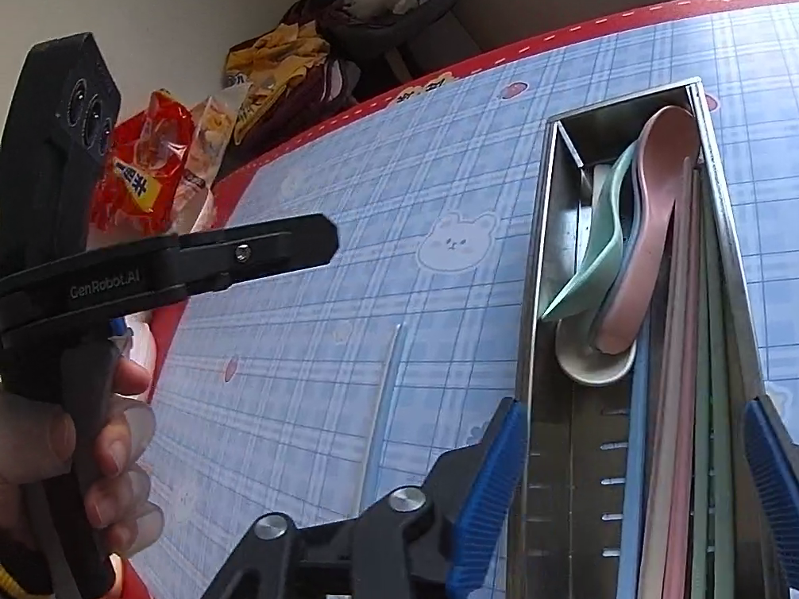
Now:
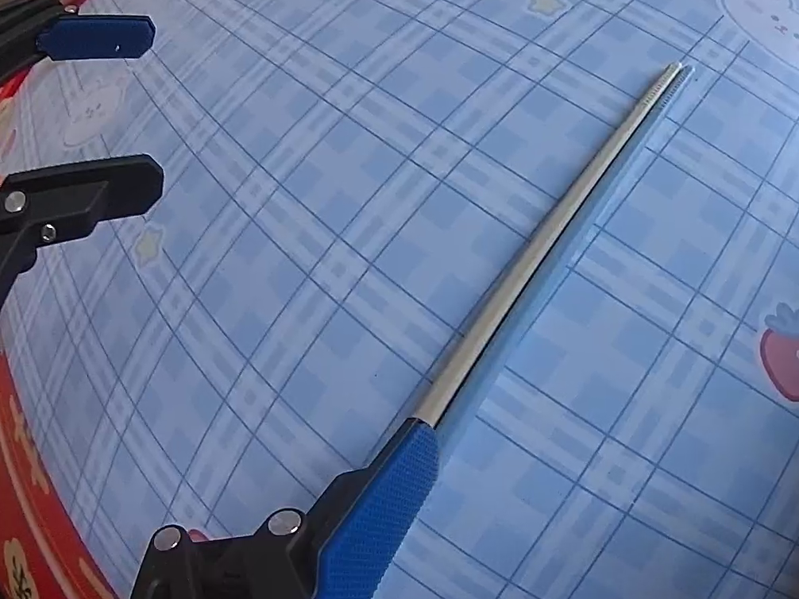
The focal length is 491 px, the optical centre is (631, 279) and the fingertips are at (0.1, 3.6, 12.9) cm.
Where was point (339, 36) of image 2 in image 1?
[274, 406]
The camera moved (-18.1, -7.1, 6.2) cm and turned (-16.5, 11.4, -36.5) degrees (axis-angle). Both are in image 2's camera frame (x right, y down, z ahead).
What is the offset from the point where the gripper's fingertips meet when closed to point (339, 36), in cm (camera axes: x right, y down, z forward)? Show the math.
In image 1: (274, 406)
Lens distortion: too large to triangulate
Depth ~ 15.9 cm
Right of the camera ~ -12.2 cm
Down from the camera ~ -10.1 cm
Offset = (right, down, depth) - fingertips = (-12.2, -10.1, 15.9) - (0.1, 3.6, 12.9) = (-12.3, -13.7, 3.0) cm
Would closing now pinch that exact spot? no
